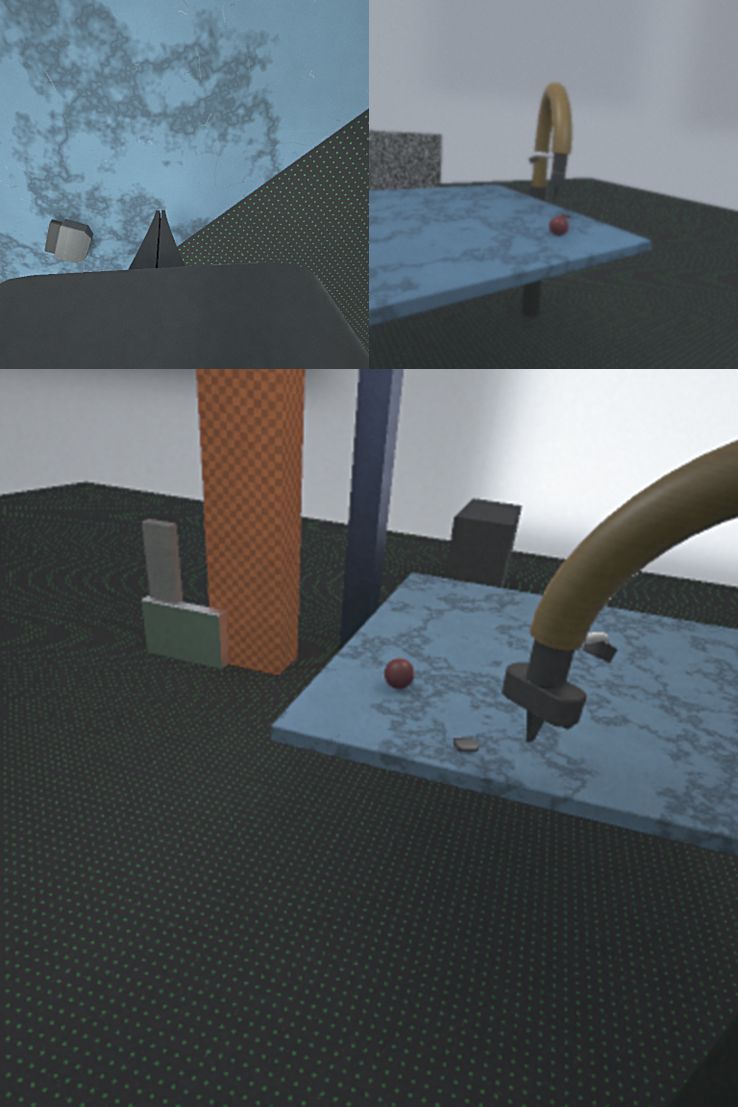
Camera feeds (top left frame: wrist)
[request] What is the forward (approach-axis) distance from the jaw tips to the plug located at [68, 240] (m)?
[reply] About 0.034 meters
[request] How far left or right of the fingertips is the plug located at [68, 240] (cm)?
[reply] 7.7 centimeters to the left
